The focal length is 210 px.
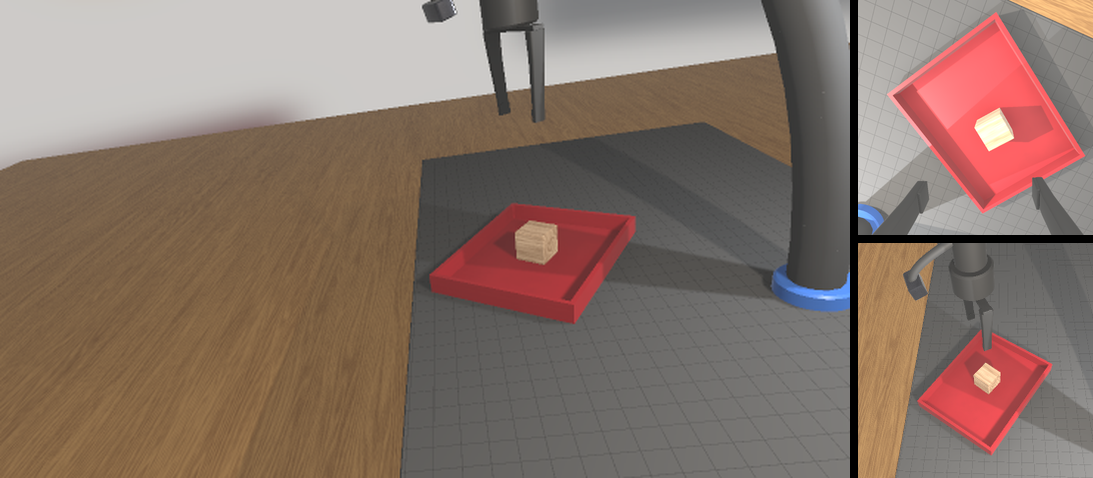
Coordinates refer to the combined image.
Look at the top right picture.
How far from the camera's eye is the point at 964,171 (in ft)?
1.355

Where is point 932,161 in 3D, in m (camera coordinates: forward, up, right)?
(0.418, -0.087, -0.085)

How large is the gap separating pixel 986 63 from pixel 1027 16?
9.9 centimetres

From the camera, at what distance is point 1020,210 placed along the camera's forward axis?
0.428 metres

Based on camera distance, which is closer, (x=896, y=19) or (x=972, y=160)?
(x=896, y=19)

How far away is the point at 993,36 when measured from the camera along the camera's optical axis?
0.343 meters

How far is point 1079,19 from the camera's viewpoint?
2.853 ft

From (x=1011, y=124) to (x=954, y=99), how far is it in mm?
113

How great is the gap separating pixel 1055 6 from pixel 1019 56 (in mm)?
717

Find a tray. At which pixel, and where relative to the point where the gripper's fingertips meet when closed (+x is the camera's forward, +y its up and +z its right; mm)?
(973, 95), offset (212, 94, -6)

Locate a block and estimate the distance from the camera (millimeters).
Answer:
(994, 129), 335 millimeters

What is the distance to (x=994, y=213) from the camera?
1.428 ft

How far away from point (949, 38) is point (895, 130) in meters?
0.199

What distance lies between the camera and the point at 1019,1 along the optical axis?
2.878 ft

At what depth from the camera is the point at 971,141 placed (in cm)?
39.5

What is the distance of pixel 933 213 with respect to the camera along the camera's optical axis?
0.449 meters

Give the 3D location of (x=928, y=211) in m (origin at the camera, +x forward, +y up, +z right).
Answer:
(0.449, -0.198, -0.099)
